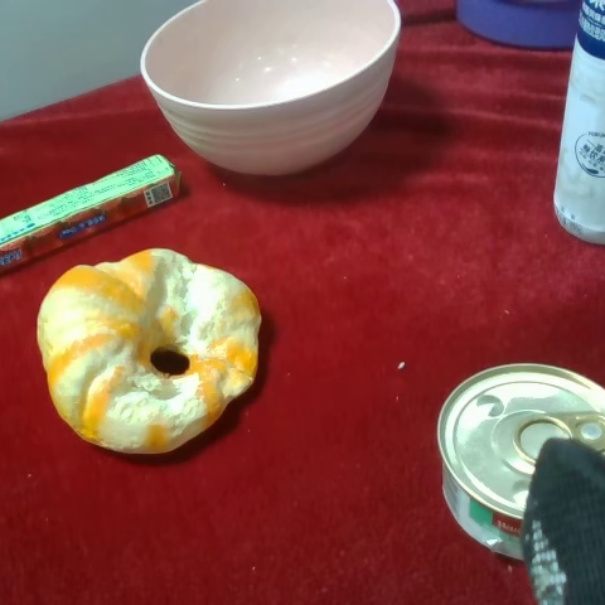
the bowl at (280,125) left-right relation to gripper ... Right
gripper approach distance the bowl ... 11.9 in
